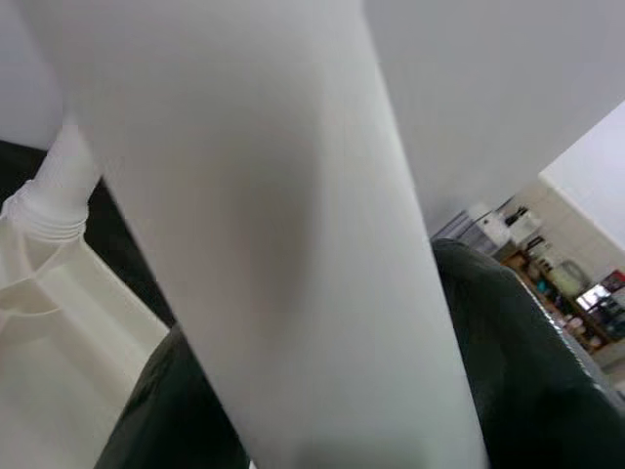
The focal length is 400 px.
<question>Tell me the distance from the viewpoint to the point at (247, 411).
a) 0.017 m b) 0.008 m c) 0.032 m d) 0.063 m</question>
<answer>d</answer>
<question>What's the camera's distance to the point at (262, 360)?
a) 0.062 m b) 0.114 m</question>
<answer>a</answer>
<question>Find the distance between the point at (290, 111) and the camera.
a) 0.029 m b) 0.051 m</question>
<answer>b</answer>
